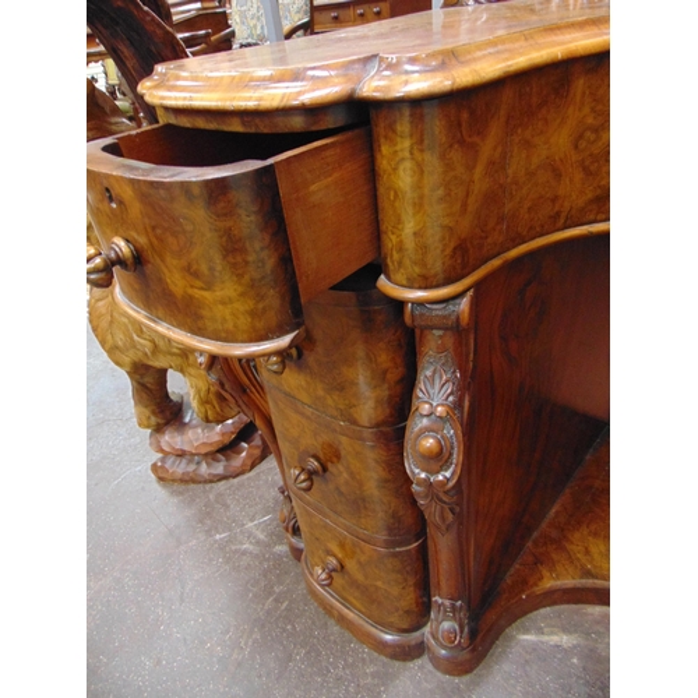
Question: What is the depth value of the carved rosette at (436,440)? In centimeters, please.
Answer: 104.0 cm, roughly.

Question: What is the depth value of the stack of drawer at (353,457)? In centimeters, please.
Answer: 120.6 cm, roughly.

Question: What is the depth value of the carved wooden support at (441,459)? In centimeters, please.
Answer: 105.2 cm, roughly.

Question: Judging by the image, how wide do you think the carved wooden support at (441,459) is? In centimeters, please.
Answer: Probably around 8.2 cm.

Question: How long is the carved rosette at (436,440) at its longest point? In centimeters, please.
Answer: Around 24.1 cm long.

